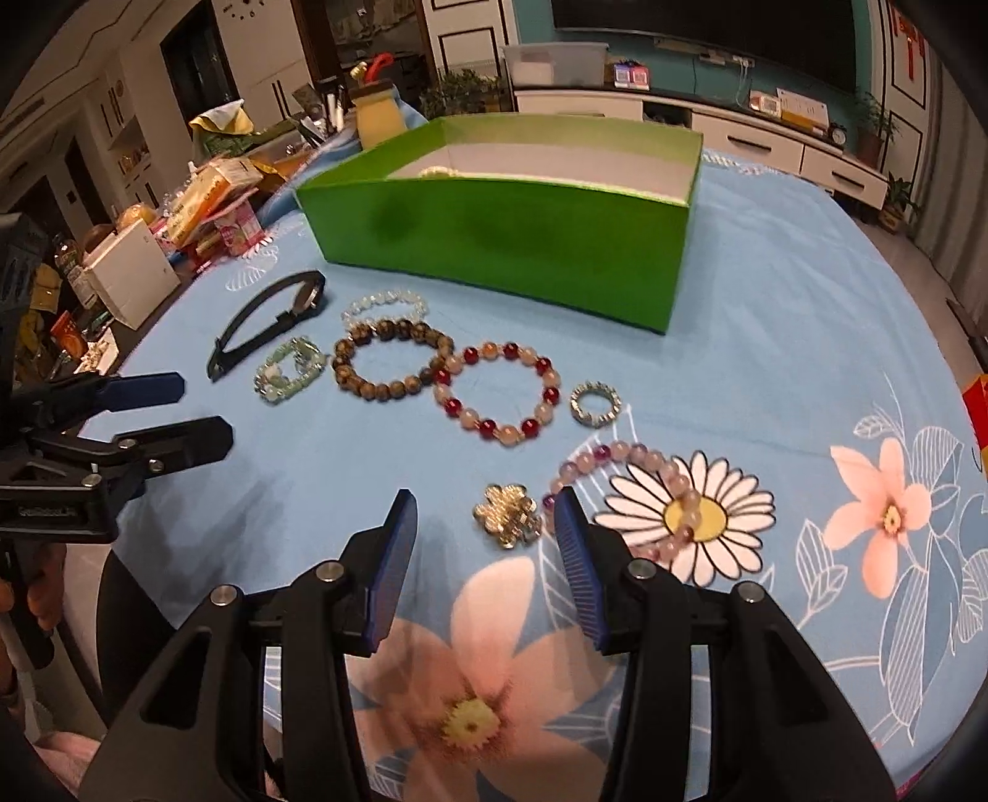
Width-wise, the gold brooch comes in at 0.027 meters.
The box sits 0.198 meters from the camera.
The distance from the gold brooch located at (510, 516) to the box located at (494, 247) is 0.143 meters.
